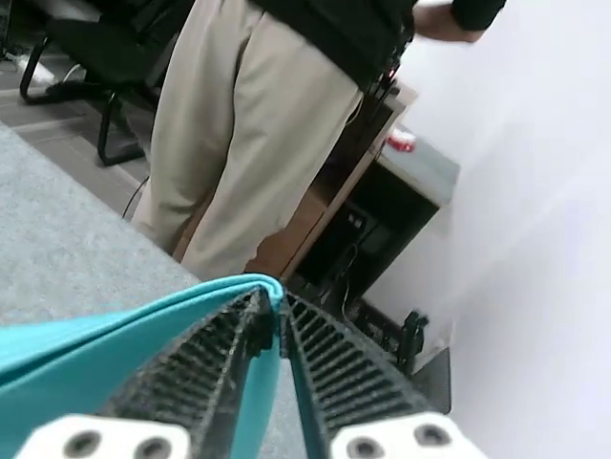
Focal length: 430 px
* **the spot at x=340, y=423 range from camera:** 3.2 inches
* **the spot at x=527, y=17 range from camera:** 55.7 inches
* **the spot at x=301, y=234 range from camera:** 49.4 inches
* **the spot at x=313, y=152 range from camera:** 32.5 inches
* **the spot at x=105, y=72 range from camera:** 60.0 inches
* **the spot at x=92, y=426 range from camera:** 2.9 inches
